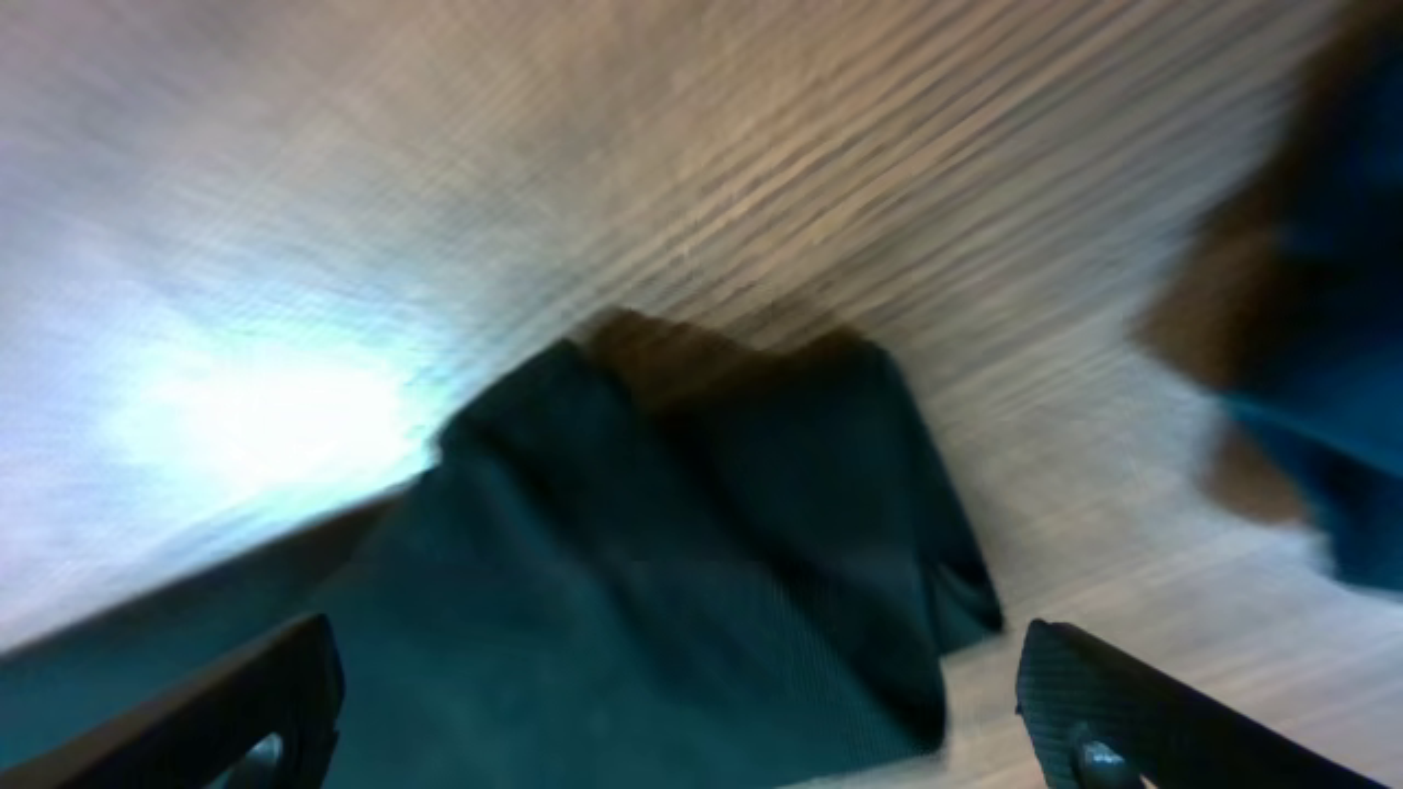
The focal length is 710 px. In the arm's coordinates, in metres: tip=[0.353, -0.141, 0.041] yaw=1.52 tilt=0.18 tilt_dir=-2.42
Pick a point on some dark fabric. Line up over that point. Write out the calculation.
Dark fabric: pixel (1318, 404)
Spot straight below the gripper: (729, 487)
Gap right in the image ≈ 0.093 m
Gap up in the image ≈ 0.028 m
Image right, in the arm's axes = (cos(yaw), sin(yaw)) = (cos(1.52), sin(1.52)) = (0.051, 0.999)
Image up, in the arm's axes = (-sin(yaw), cos(yaw)) = (-0.999, 0.051)
Move = gap right × image right + gap up × image up = 0.093 × (0.051, 0.999) + 0.028 × (-0.999, 0.051) = (-0.023, 0.094) m
New position = tip + move = (0.353, -0.141) + (-0.023, 0.094) = (0.330, -0.047) m
Distance to move = √((-0.023)² + 0.094²) = 0.097 m
Already lined up (within 0.02 m)? 0.097 ≥ 0.02, so no
